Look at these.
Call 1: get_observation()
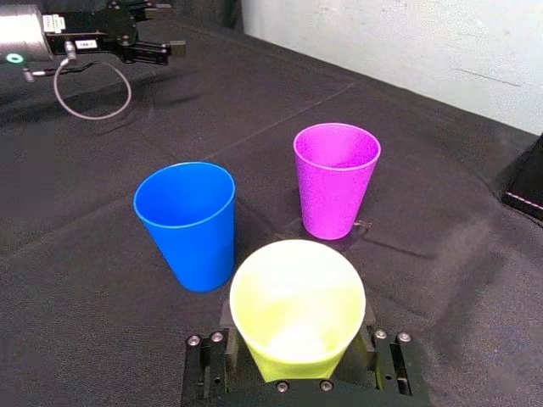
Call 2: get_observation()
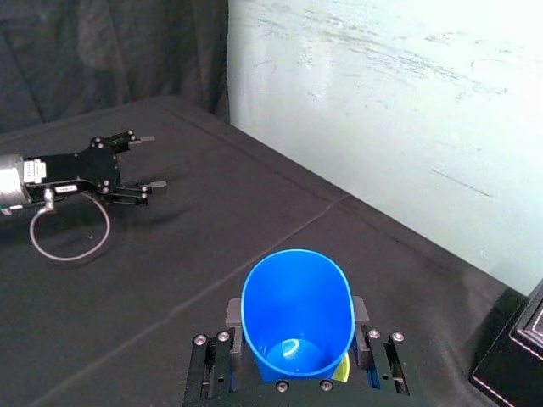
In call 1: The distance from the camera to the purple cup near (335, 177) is 22.8 cm.
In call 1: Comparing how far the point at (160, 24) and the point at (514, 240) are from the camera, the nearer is the point at (514, 240).
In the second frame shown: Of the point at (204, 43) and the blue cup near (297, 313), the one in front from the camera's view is the blue cup near (297, 313).
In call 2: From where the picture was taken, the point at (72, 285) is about 39.7 cm away.
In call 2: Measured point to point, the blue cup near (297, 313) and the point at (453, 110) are 59.6 cm apart.
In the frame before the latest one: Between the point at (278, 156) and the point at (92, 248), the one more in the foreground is the point at (92, 248).
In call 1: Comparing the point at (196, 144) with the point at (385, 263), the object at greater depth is the point at (196, 144).
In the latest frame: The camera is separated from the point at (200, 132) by 70.8 cm.
